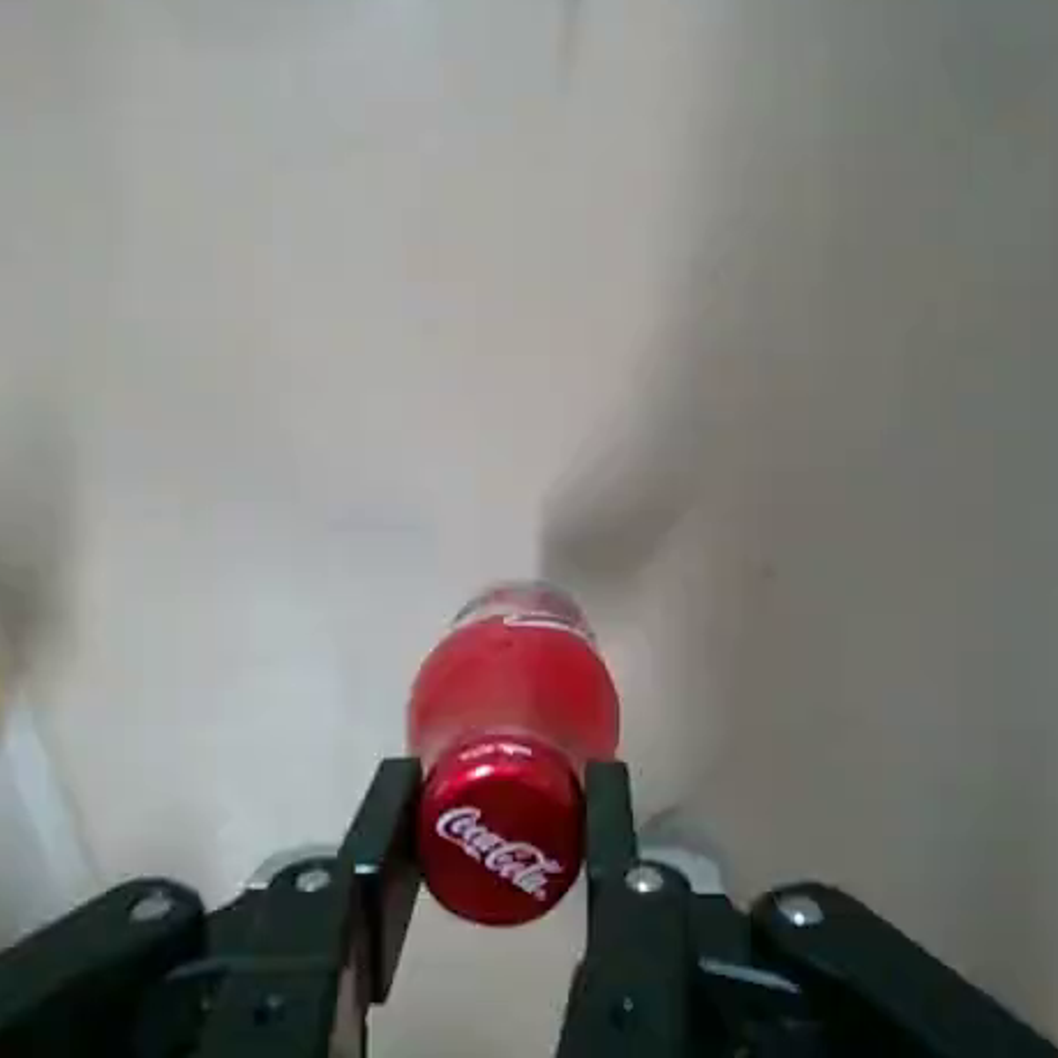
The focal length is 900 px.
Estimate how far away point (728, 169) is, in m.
0.37
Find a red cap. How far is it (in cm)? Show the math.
Location: (500, 832)
Opposite edges: (500, 738), (500, 925)
Size in pixels = 925 - 738 = 187 px
True size ≈ 3.0 cm
Distance from the camera = focal length * true size / size in pixels = 900 * 3.0 / 187 = 14.4 cm
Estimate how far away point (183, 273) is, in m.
0.39
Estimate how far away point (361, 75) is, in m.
0.38
